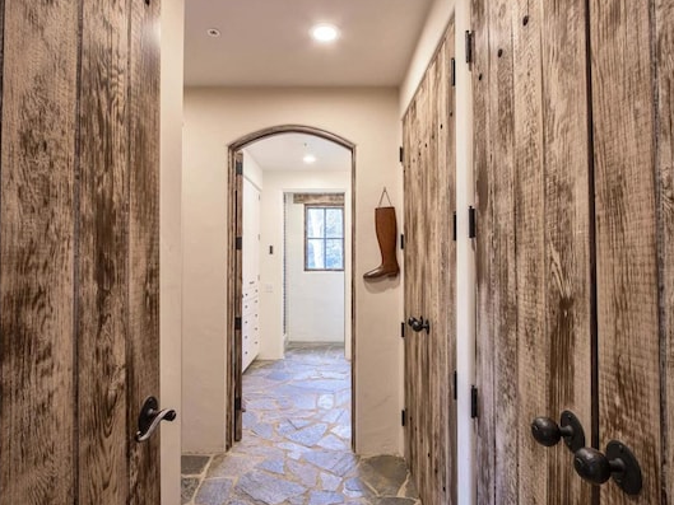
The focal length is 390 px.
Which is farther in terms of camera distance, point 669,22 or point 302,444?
point 302,444

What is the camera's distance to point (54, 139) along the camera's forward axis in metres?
0.65

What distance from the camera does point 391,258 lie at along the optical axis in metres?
2.71

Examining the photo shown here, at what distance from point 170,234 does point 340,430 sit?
7.86ft

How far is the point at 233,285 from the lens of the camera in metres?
2.92

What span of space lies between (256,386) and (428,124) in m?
3.40

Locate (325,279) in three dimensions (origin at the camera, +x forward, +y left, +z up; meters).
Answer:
(6.33, 0.18, -0.44)

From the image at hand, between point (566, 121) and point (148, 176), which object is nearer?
point (566, 121)

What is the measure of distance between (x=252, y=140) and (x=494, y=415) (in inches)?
97.5

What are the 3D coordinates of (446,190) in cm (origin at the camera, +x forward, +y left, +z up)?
(167, -48, 27)

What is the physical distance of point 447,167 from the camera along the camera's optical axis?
1650 mm

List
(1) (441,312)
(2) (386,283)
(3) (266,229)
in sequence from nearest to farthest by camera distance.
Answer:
(1) (441,312), (2) (386,283), (3) (266,229)

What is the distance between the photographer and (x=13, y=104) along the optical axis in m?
0.56

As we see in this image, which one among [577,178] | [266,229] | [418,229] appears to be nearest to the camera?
[577,178]

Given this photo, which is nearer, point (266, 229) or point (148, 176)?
point (148, 176)

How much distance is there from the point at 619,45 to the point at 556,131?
0.64 feet

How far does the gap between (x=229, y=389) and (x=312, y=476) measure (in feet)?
2.75

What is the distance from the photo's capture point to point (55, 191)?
2.14 feet

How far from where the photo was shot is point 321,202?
633cm

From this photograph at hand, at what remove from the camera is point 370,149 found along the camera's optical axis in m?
2.82

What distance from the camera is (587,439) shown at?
0.70m

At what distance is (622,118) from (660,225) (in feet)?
0.62

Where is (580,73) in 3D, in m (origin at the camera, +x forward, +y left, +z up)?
(0.71, -0.45, 0.33)
